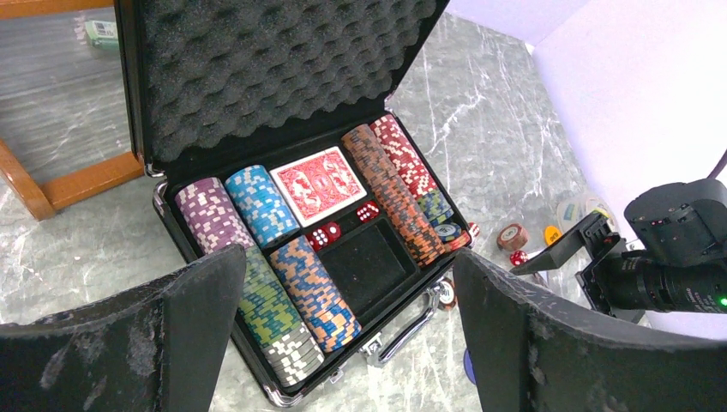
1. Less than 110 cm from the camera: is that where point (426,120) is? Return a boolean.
true
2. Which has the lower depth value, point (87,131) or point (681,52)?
point (87,131)
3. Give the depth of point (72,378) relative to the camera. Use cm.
6.2
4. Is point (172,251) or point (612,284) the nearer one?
point (172,251)
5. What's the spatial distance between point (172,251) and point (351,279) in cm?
16.9
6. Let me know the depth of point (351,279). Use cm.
38.2
